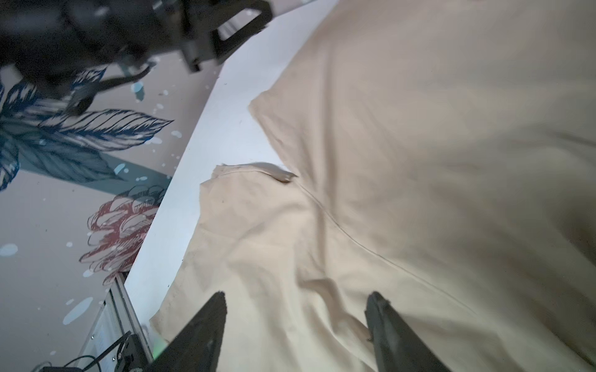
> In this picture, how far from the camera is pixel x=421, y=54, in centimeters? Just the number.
25.6
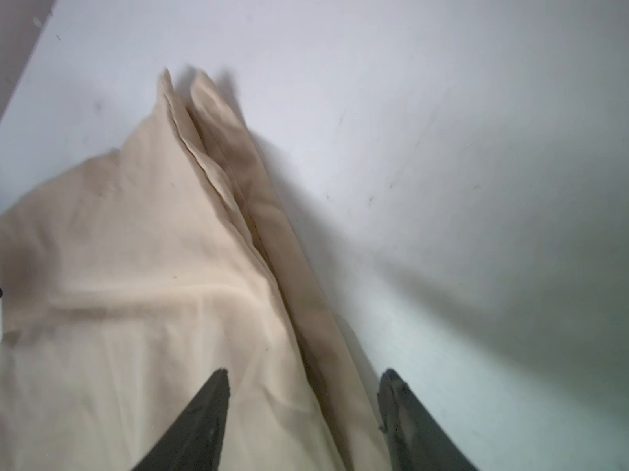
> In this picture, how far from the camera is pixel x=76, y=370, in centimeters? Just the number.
19.8
